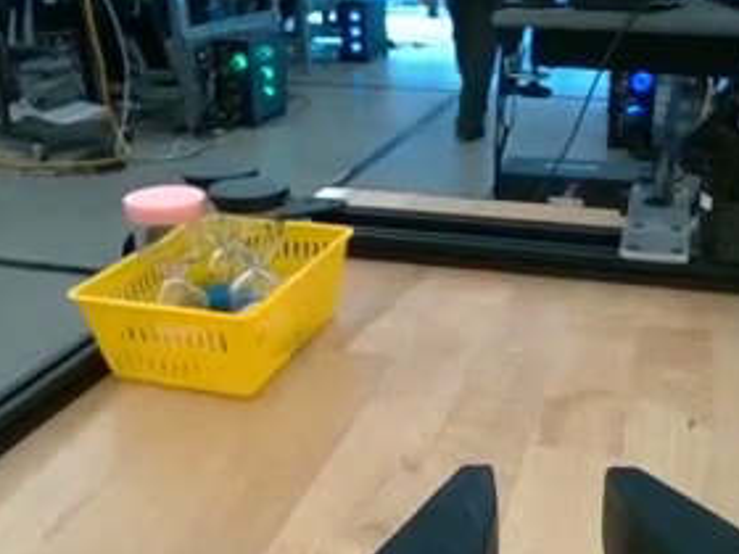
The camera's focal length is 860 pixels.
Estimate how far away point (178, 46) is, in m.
4.071
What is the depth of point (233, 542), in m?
0.368
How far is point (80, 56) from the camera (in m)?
4.168
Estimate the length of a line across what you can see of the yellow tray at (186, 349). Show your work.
True size ≈ 15.1 cm
Edges: (87, 322), (337, 304)
Size in pixels = √((337 - 87)² + (322 - 304)²) = 251 px
